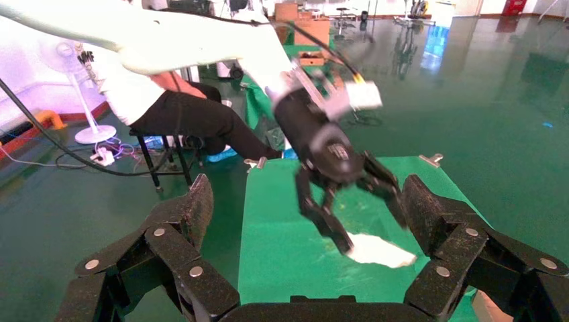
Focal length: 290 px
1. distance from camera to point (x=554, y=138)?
Approx. 230.8 cm
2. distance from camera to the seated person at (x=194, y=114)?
Approx. 119.9 cm
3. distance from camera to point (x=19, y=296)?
Approx. 129.4 cm
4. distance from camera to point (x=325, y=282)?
Approx. 56.6 cm
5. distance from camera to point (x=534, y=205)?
Approx. 169.1 cm
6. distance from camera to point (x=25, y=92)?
Approx. 249.6 cm
